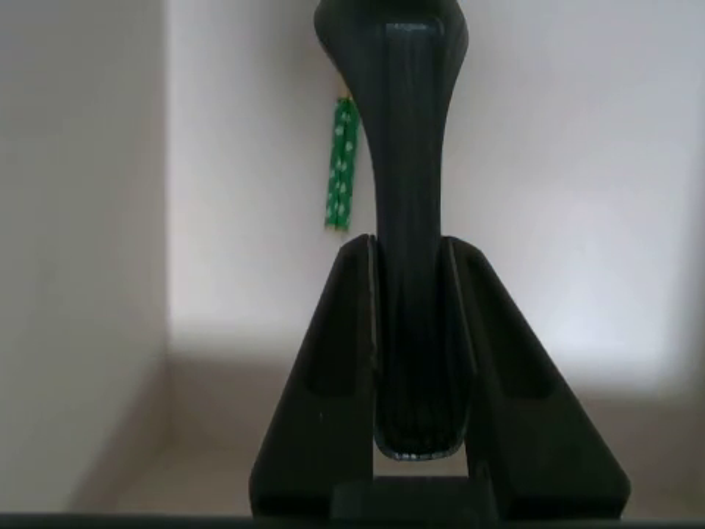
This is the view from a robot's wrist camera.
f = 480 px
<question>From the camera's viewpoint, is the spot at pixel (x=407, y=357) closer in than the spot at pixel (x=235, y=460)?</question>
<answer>Yes</answer>
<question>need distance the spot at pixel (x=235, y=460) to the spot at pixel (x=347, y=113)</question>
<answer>roughly 20.9cm</answer>
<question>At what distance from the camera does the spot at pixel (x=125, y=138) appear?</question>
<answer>It's roughly 22.7cm from the lens.</answer>
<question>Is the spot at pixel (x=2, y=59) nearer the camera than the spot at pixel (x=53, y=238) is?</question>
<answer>Yes</answer>
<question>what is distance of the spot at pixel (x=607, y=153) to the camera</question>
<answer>Somewhere near 22.8cm.</answer>
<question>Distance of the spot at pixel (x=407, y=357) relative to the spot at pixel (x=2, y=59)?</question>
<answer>Close to 16.1cm.</answer>
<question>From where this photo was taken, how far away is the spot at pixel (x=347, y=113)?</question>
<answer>23.4cm or so.</answer>
